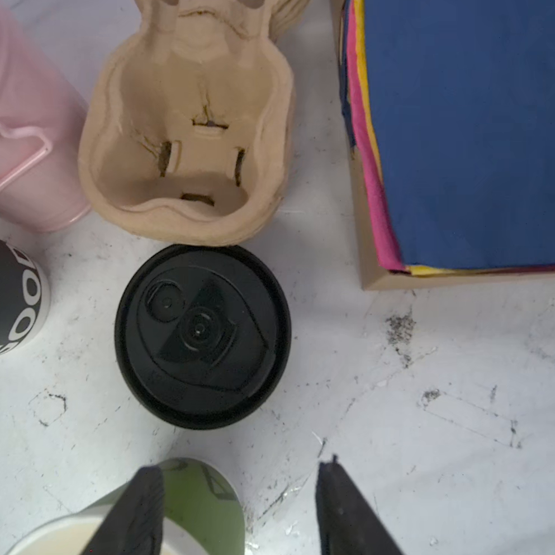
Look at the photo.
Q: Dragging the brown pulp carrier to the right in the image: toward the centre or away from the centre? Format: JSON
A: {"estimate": "toward the centre"}
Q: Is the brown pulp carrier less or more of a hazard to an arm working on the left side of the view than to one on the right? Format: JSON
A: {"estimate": "more"}
